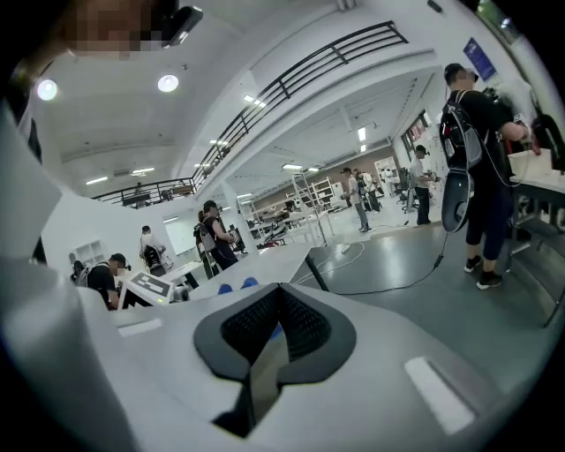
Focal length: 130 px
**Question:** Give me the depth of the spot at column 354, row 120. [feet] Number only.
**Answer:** 9.2

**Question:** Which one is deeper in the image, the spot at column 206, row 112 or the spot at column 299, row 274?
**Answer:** spot at column 206, row 112

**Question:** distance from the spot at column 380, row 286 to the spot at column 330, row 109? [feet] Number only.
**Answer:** 8.9

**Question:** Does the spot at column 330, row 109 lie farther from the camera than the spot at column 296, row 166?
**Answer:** No

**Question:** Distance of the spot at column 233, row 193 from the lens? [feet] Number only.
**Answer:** 12.6

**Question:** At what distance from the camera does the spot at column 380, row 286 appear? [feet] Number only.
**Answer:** 3.6

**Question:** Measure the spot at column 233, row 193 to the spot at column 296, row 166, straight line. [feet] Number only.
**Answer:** 7.9

